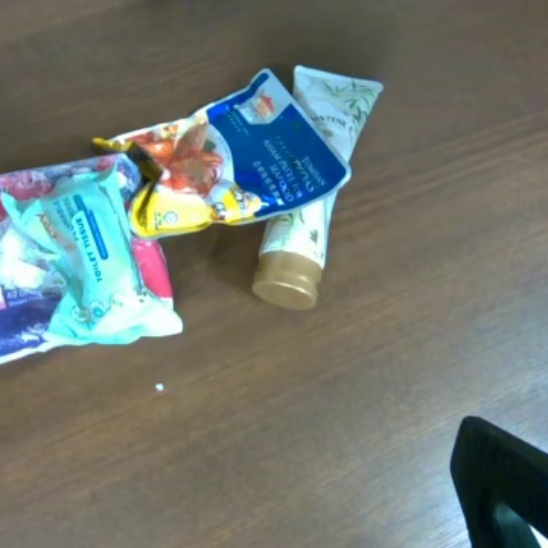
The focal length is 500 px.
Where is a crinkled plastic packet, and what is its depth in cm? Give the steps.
Position in the image: (247, 159)
Edge pixels: (134, 200), (312, 125)
Apparent size = √((312 − 134)² + (200 − 125)²) = 193 px
Actual size ≈ 14.7 cm
Distance = focal length × actual size ÷ apparent size = 500 × 14.7 ÷ 193 = 38.1 cm
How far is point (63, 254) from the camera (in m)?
0.305
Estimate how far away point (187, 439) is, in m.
0.359
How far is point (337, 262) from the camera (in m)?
0.400
